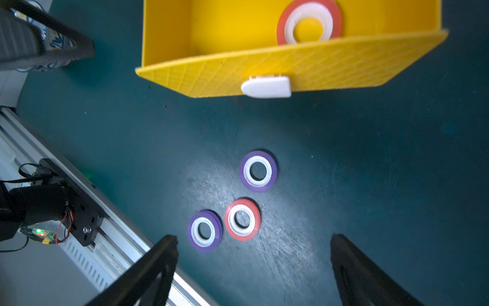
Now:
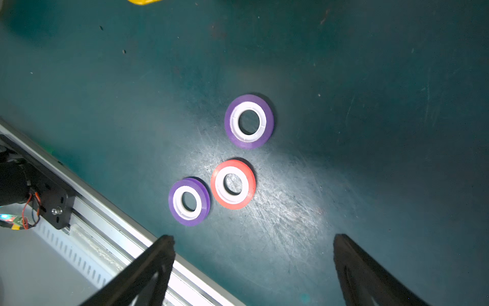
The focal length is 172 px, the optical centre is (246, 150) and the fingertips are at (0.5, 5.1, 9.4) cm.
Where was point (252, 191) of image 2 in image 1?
[257, 226]
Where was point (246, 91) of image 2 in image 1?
[258, 148]
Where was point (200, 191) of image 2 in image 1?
[214, 222]
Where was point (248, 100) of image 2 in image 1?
[258, 154]
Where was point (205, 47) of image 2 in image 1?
[228, 112]
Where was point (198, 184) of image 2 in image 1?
[213, 217]
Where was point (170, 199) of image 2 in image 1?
[189, 227]
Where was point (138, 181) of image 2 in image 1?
[162, 209]
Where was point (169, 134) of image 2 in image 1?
[193, 173]
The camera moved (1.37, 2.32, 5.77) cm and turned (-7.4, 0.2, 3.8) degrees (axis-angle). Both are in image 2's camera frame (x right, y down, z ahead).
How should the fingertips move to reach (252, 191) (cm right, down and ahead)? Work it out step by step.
Match in image 1: (257, 226)
Lens distortion: small
Corrected for the turn = (257, 226) rotated by (7.4, -0.2, -3.8) degrees = (260, 200)
Shift in y = 200 - 191 = 9 px, too small to triangulate
Depth ≈ 19.0 cm
Right of the camera ≈ 0.7 cm
Down from the camera ≈ 4.2 cm
From the fingertips = (right, down, depth) - fingertips = (0.7, 4.2, 19.0) - (0.5, 5.1, 9.4) = (0.2, -0.9, 9.6) cm
Between the fingers? no
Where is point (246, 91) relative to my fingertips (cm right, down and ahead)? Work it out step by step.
Match in image 1: (258, 148)
Lens distortion: small, but non-square pixels can throw off triangulation
Depth ≈ 18.9 cm
Right of the camera ≈ 0.0 cm
Down from the camera ≈ -6.0 cm
From the fingertips = (right, down, depth) - fingertips = (0.0, -6.0, 18.9) - (0.5, 5.1, 9.4) = (-0.5, -11.1, 9.5) cm
Between the fingers? no
